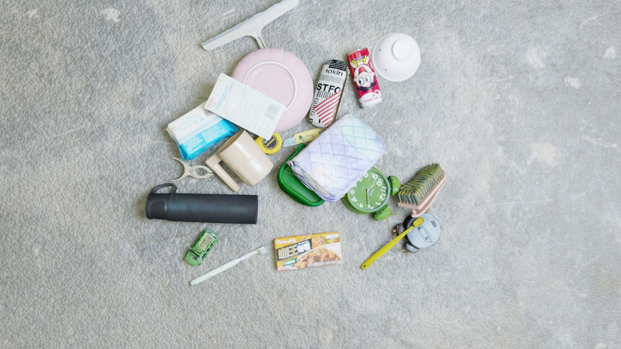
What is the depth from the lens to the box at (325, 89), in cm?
104.3
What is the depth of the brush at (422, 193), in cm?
103.4
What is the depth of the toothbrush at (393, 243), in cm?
102.9
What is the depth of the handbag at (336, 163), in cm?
98.0
